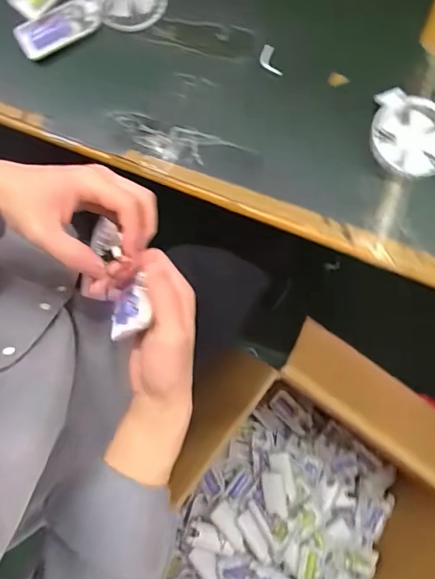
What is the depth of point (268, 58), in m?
0.57
